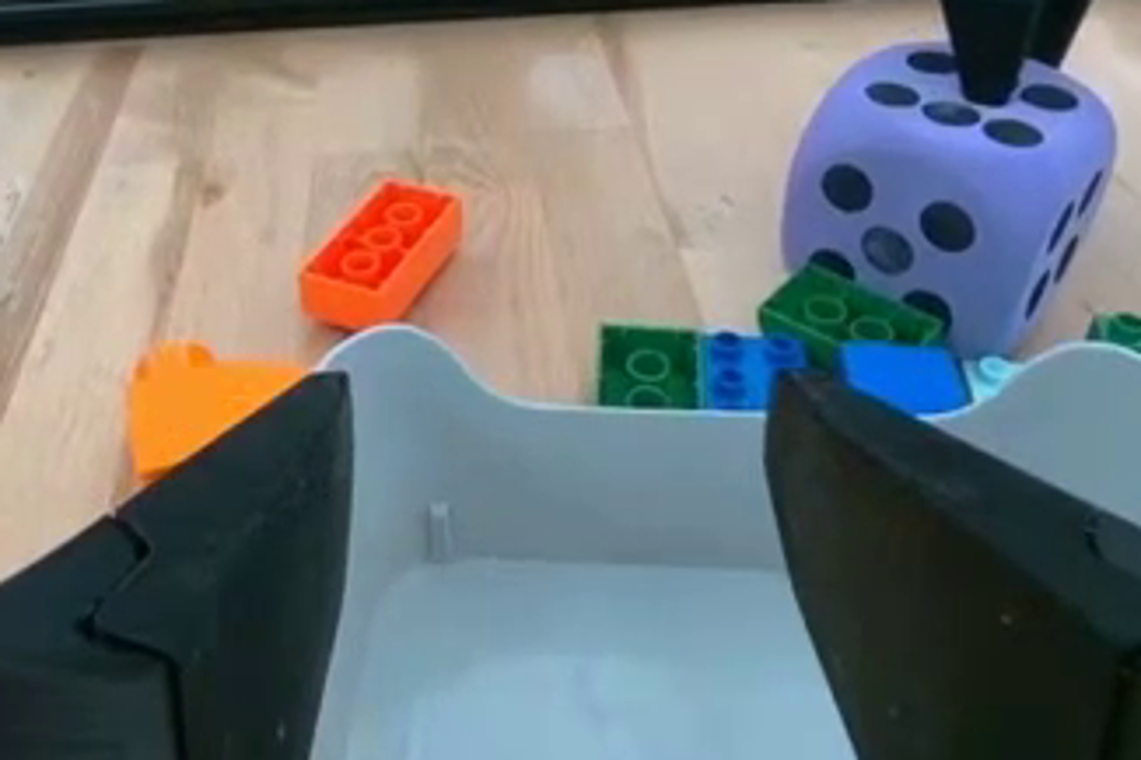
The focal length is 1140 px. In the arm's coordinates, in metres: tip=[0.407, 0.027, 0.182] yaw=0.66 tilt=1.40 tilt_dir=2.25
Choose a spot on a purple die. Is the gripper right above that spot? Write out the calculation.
Purple die: pixel (943, 194)
Spot straight below the gripper: below the picture
Gap right in the picture ≈ 0.135 m
Gap up in the picture ≈ 0.222 m
Picture right, in the arm's axes = (cos(yaw), sin(yaw)) = (cos(0.66), sin(0.66)) = (0.790, 0.613)
Picture up, in the arm's axes = (-sin(yaw), cos(yaw)) = (-0.613, 0.790)
Move = gap right × picture right + gap up × picture up = 0.135 × (0.790, 0.613) + 0.222 × (-0.613, 0.790) = (-0.029, 0.258) m
New position = tip + move = (0.407, 0.027) + (-0.029, 0.258) = (0.378, 0.285) m
Distance to move = √((-0.029)² + 0.258²) = 0.260 m
Lined up (within 0.02 m)? 0.260 ≥ 0.02, so no
